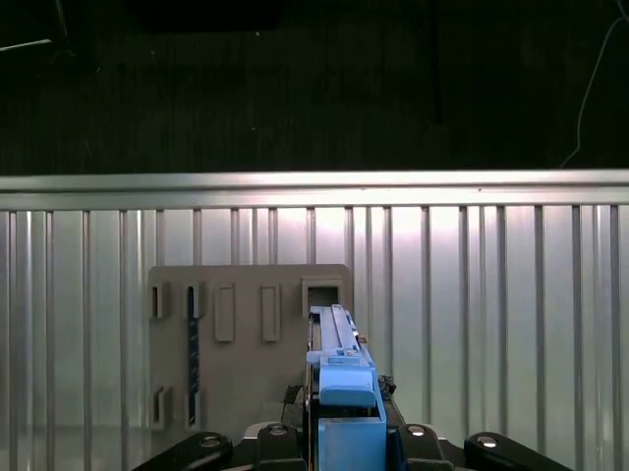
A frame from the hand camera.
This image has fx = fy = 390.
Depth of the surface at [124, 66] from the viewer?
1.231 m
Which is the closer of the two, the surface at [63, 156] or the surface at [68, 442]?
the surface at [68, 442]
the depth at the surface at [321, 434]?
0.117 m
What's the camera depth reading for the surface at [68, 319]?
0.405 m
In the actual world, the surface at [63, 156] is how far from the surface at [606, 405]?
1.459 m
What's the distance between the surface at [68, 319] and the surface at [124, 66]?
1.102 m
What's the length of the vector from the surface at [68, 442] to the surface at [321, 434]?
0.418 m
